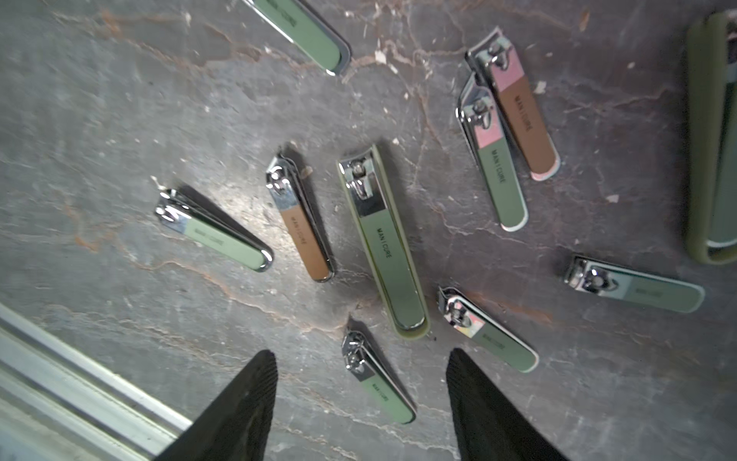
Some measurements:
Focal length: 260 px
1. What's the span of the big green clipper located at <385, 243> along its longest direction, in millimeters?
I'd say 83 millimeters.
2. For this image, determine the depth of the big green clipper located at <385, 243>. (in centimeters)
It's 11.0 centimeters away.
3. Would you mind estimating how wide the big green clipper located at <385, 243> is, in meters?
roughly 0.018 meters
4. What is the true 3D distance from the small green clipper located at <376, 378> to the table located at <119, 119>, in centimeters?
I get 16.9 centimeters.
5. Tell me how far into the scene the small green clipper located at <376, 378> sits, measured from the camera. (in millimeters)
It's about 125 millimeters away.
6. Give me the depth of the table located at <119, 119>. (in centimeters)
Roughly 12.3 centimeters from the viewpoint.
